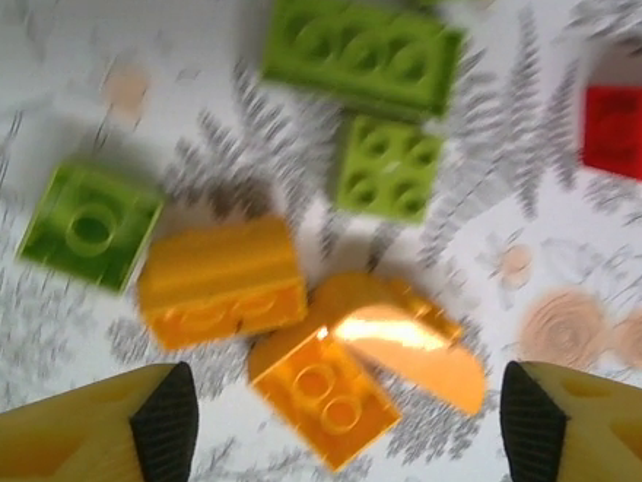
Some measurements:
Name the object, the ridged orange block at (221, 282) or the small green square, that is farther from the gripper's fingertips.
The small green square.

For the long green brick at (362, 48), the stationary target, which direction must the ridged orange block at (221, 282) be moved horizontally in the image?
Right.

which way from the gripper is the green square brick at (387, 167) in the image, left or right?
Right.

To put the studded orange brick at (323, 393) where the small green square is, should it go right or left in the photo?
Left.

